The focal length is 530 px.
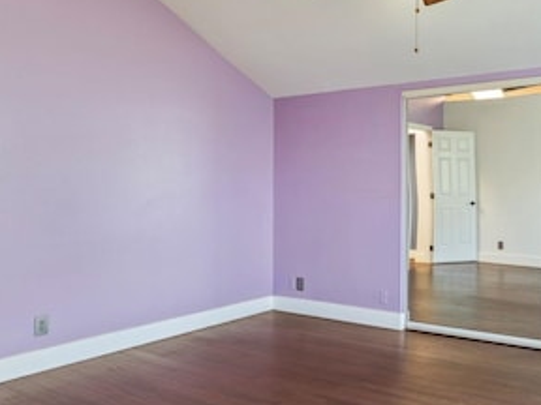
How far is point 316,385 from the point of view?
338 centimetres

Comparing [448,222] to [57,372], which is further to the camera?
[448,222]

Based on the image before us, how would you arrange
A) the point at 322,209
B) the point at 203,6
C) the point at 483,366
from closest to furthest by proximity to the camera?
the point at 483,366
the point at 203,6
the point at 322,209

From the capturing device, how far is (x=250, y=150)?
17.5 feet

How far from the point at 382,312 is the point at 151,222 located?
7.05 feet

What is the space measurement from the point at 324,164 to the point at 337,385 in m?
2.36

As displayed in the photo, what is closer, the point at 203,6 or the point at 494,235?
the point at 203,6

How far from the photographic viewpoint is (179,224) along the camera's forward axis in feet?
15.4

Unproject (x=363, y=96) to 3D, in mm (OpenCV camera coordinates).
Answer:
(885, -987, 4858)

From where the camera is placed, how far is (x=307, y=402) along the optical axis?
3117 mm

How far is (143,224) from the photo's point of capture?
444 centimetres

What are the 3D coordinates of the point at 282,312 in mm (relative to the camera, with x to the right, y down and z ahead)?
(155, 1108, 5420)

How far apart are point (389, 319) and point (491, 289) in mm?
1547

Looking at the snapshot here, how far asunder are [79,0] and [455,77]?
9.53 feet

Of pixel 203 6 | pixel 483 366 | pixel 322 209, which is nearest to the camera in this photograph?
pixel 483 366

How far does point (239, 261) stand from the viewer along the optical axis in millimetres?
5230

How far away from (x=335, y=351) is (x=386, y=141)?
189 centimetres

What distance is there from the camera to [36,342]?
383cm

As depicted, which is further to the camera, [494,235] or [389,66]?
[494,235]

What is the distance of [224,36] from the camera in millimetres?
4684

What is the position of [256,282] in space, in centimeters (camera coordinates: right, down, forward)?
(-11, 80, 541)

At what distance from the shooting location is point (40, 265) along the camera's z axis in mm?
3838

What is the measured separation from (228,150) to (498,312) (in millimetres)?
2967
